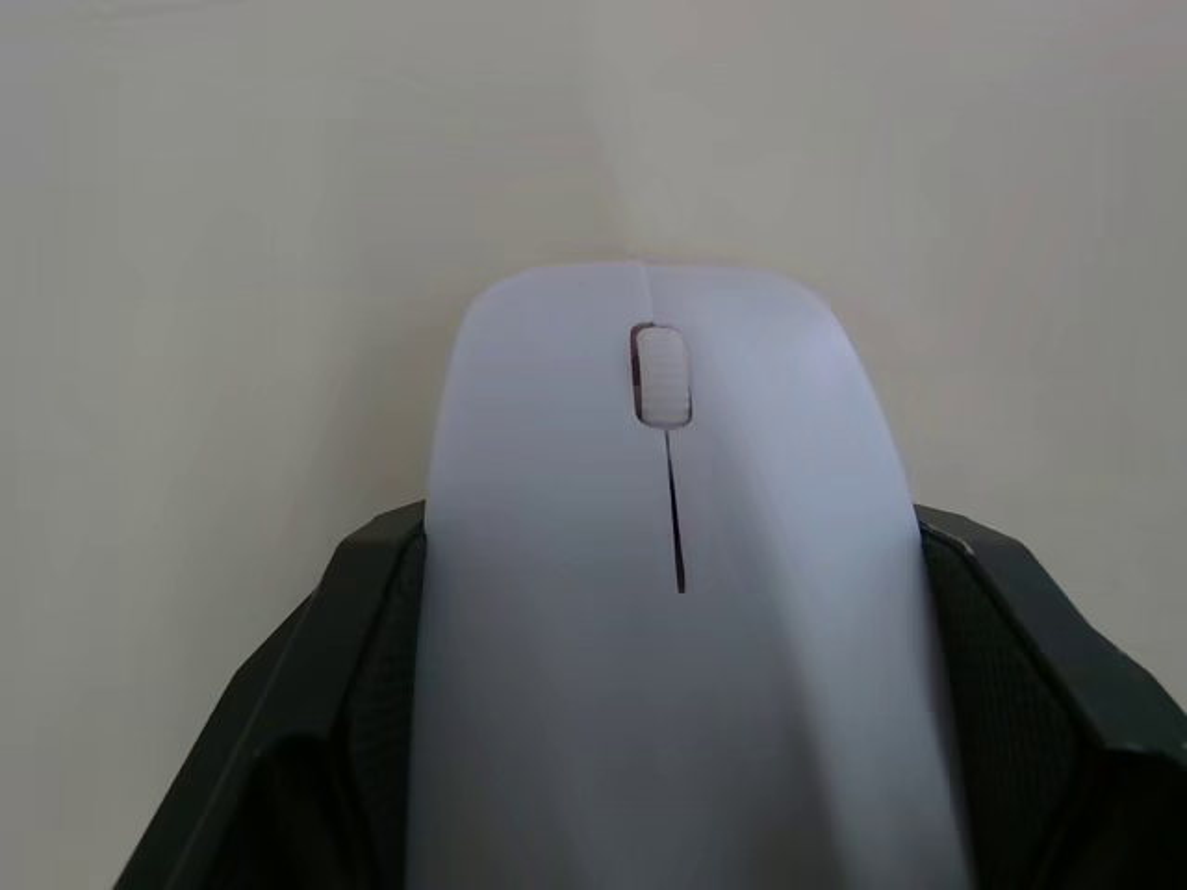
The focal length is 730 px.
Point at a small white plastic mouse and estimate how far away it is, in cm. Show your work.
Location: (681, 690)
Edge pixels: (427, 576), (922, 576)
Apparent size = 922 - 427 = 495 px
Actual size ≈ 5.6 cm
Distance = focal length · actual size / apparent size = 730 · 5.6 / 495 = 8.3 cm
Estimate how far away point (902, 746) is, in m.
0.074
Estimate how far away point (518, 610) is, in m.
0.080
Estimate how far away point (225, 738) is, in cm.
6.2
